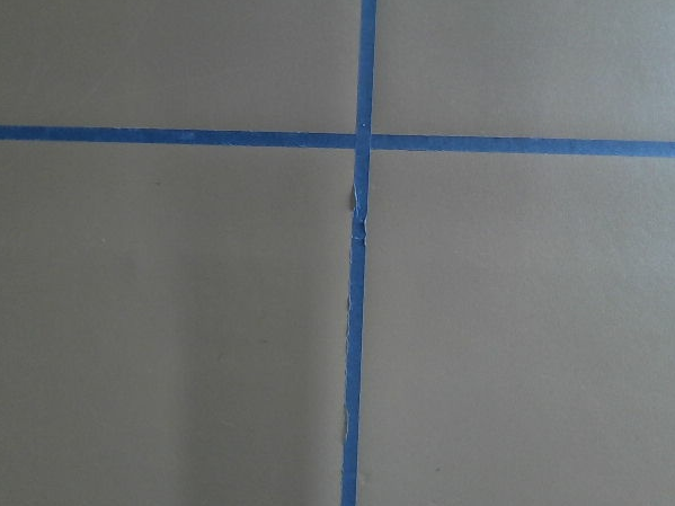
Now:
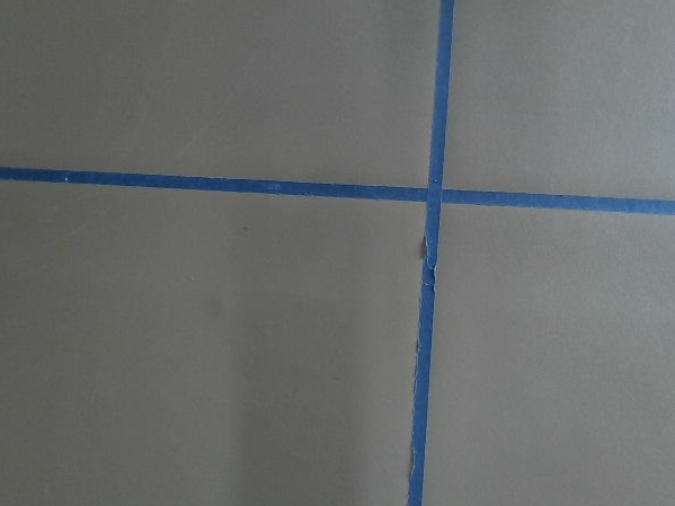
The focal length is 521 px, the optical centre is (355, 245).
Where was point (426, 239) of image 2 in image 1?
[355, 189]
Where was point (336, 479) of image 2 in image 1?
[267, 446]
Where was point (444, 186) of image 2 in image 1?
[373, 131]
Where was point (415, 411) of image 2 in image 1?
[348, 373]
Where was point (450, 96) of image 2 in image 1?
[377, 30]
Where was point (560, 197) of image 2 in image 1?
[497, 140]
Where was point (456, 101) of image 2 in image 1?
[384, 36]
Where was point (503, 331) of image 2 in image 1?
[438, 285]
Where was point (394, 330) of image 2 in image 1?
[324, 288]
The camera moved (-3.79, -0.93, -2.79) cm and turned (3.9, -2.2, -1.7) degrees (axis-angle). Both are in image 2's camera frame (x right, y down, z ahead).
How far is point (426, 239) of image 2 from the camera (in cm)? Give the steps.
Same point in image 1: (355, 189)
Lens distortion: small
With the camera's turn undone = (355, 189) rotated by (-3.9, 2.2, 1.7) degrees = (376, 225)
Disparity in x = 376 - 426 = -50 px
Pixels from centre = 376 - 355 = 21 px
Depth = (focal length * move right - pixels from centre * move ahead) / disparity = (521 * (-3.79) - 21 * (-2.79)) / (-50) = (-1974.59 - (-58.59)) / (-50) = -1916 / (-50) = 38.3 cm
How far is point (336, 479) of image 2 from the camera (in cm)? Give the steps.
Same point in image 1: (267, 446)
Lens distortion: small
With the camera's turn undone = (267, 446) rotated by (-3.9, 2.2, 1.7) degrees = (279, 484)
Disparity in x = 279 - 336 = -57 px
Pixels from centre = 279 - 355 = -76 px
Depth = (focal length * move right - pixels from centre * move ahead) / disparity = (521 * (-3.79) - (-76) * (-2.79)) / (-57) = (-1974.59 - 212.04) / (-57) = -2186.63 / (-57) = 38.4 cm
